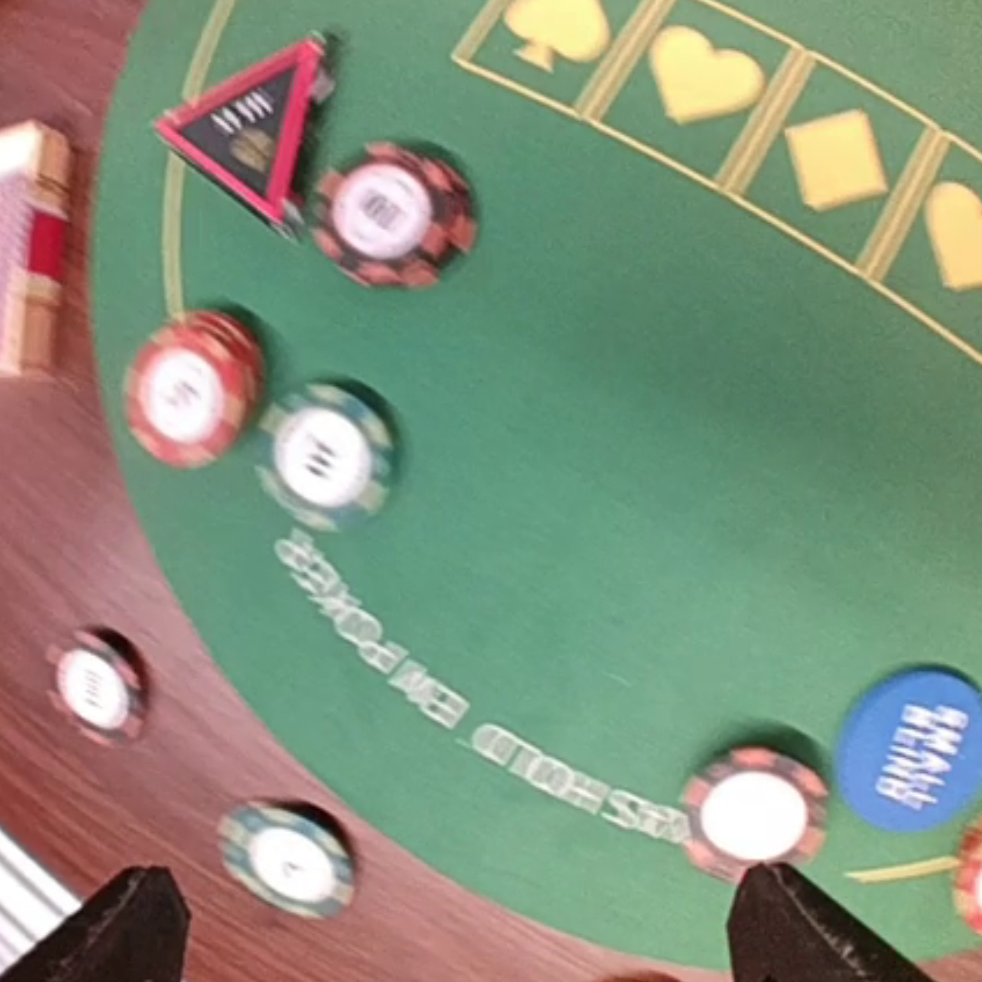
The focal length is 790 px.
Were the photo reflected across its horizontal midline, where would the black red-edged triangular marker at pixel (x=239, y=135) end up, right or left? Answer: left
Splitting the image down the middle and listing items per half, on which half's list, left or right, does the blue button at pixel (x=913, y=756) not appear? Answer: left
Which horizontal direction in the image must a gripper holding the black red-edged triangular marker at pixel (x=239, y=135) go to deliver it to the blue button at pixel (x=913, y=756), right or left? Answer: right
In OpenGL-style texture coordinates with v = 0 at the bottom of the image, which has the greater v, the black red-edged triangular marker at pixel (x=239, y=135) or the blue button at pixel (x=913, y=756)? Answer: the black red-edged triangular marker
